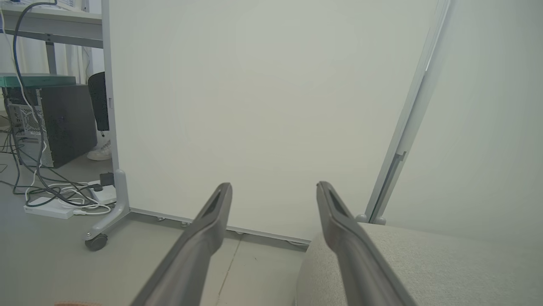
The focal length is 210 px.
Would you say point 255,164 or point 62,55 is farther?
point 62,55

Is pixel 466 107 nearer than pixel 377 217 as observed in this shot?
Yes

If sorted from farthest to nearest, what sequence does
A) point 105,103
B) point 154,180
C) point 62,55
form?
point 62,55 → point 105,103 → point 154,180

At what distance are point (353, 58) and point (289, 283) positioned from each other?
74.9 centimetres

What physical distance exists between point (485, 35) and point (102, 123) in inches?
72.99

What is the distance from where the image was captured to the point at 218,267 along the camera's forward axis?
72.7cm

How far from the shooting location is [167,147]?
743 mm

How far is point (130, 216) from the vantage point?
0.89 meters

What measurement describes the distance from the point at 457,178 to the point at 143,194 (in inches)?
45.29

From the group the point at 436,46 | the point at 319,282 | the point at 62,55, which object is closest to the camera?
the point at 319,282

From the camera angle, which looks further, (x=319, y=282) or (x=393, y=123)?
(x=393, y=123)

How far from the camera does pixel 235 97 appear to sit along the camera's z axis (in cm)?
67.4

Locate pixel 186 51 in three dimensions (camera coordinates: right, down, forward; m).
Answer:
(-0.254, -0.303, 0.637)

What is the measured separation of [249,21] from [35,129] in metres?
1.30

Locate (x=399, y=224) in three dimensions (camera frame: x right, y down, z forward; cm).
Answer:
(49.1, 27.6, 78.2)

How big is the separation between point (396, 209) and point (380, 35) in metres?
0.59

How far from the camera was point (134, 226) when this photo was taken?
0.84m

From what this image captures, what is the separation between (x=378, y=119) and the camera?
67.2 cm

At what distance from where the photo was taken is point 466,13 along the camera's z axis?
1.862 feet

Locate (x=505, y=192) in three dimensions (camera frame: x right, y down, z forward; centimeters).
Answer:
(84.2, 14.8, 71.0)

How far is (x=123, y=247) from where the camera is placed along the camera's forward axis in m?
0.73

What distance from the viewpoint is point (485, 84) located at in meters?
0.62

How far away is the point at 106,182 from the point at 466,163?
1541 millimetres
